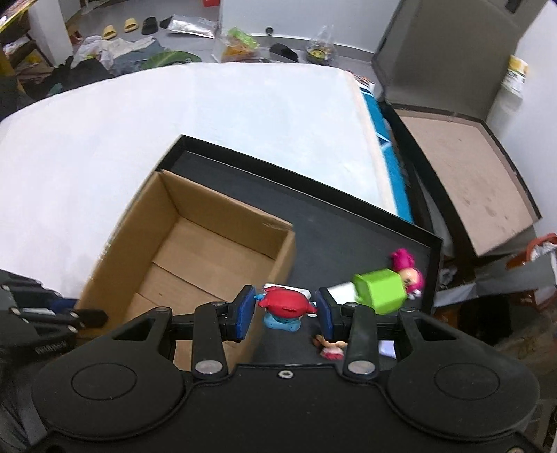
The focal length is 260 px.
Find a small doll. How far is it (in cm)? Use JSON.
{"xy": [287, 305], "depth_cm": 12.5}
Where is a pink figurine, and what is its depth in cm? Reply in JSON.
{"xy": [403, 261], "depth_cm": 31.6}
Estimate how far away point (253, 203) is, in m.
0.35
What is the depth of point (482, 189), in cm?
46.6
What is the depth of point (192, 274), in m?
0.29
